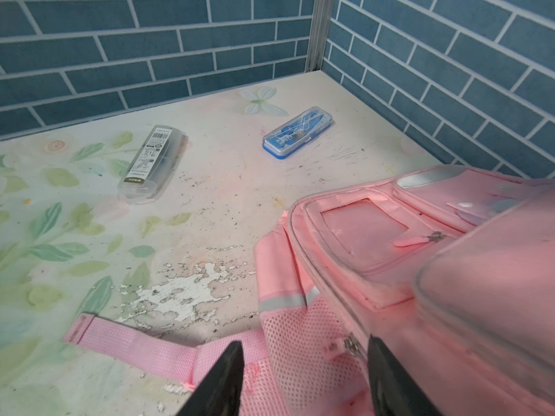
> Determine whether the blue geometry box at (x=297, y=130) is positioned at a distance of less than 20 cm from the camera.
No
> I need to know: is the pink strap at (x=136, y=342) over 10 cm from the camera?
Yes
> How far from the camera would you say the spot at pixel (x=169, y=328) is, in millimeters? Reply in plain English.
Along the camera's viewing axis, the spot at pixel (x=169, y=328) is 246 mm out.
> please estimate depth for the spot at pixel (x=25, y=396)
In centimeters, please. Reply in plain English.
In this image, the depth of the spot at pixel (x=25, y=396) is roughly 21.3 cm.
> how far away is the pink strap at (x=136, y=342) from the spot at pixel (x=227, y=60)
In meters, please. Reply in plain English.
The spot at pixel (x=227, y=60) and the pink strap at (x=136, y=342) sit about 0.528 m from each other.
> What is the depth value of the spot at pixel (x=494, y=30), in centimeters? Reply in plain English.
The spot at pixel (x=494, y=30) lies at roughly 33.7 cm from the camera.
